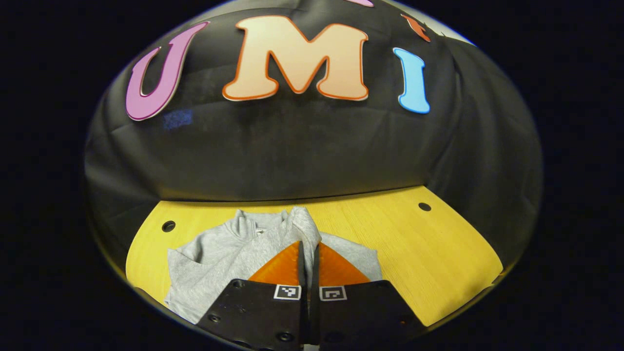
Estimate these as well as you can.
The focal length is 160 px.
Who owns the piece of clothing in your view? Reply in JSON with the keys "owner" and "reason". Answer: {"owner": null, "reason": "I can't tell who owns the clothing from a photo."}
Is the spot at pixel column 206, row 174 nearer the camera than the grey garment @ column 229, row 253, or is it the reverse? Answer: The grey garment @ column 229, row 253
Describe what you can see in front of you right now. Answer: A grey garment with a collar lies on a yellow wooden surface, partly hidden behind my black and orange gripper fingers. Behind it hangs dark cloth with large colourful letters on it, including a U, an M and an I. The view is a round fisheye image with black around the edges.
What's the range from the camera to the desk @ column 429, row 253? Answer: 323mm
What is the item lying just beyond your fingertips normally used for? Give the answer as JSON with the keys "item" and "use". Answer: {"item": "grey garment", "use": "being worn on the upper body"}
